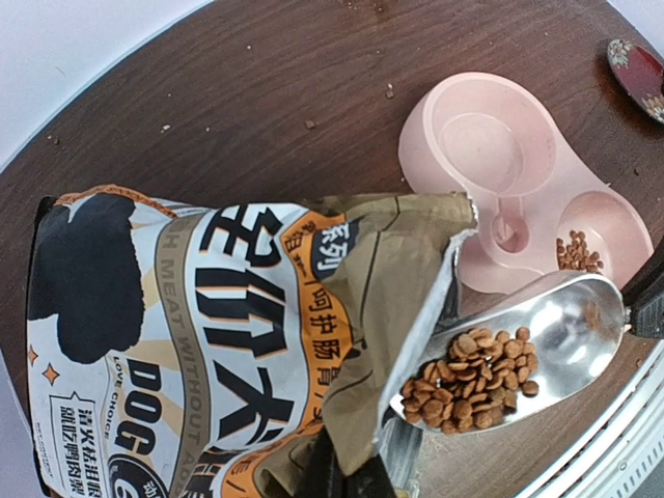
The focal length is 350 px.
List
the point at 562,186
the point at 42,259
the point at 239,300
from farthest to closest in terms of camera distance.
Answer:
the point at 562,186 > the point at 42,259 > the point at 239,300

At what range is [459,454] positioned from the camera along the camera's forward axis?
0.270 m

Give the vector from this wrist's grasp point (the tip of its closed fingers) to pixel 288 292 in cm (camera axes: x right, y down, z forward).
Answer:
(-2.5, -3.8, 6.6)

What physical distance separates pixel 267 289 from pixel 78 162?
0.371 meters

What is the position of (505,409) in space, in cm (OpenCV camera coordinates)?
(7.5, 6.8, 13.7)

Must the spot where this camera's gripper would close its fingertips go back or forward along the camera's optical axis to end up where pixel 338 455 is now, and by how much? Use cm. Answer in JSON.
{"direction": "back", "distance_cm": 2.2}

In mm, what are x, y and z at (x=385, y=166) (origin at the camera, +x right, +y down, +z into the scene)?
(42, -89, 323)

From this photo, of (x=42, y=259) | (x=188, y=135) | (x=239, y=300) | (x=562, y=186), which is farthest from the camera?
(x=188, y=135)

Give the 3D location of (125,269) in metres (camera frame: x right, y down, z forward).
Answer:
(-0.121, 0.005, 0.171)

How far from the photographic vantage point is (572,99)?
0.338 meters

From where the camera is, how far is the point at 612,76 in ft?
1.140

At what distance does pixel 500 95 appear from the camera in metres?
0.295

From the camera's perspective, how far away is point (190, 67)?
1.178 feet

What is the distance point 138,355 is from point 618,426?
44.2 centimetres

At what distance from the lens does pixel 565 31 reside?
1.194 ft

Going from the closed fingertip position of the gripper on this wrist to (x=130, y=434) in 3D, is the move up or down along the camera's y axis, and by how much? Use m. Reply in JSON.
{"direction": "down", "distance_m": 0.048}

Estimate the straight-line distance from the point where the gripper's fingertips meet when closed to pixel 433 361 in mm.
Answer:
70

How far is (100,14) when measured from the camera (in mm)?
309

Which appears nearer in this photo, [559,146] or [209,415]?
[209,415]

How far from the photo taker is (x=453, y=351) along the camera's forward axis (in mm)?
146

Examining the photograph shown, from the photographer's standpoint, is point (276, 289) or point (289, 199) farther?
point (289, 199)

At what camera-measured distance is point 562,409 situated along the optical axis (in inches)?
10.72

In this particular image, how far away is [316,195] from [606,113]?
0.387 meters

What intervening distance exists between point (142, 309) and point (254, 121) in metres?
0.240

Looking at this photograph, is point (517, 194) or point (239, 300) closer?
point (239, 300)

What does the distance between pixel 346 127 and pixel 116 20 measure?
370mm

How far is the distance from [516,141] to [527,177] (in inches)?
1.93
